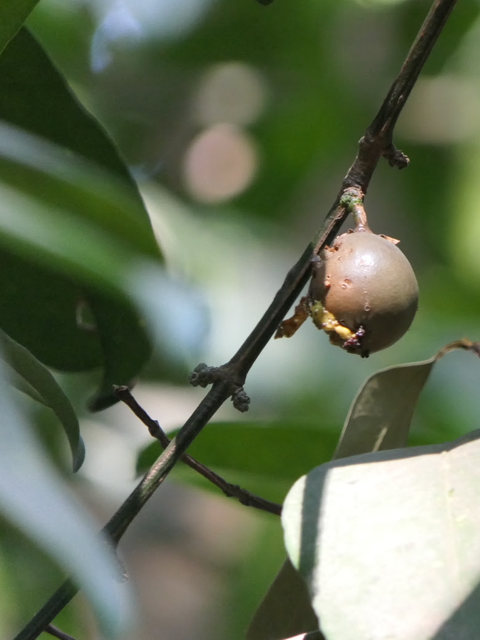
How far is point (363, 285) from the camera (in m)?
1.152
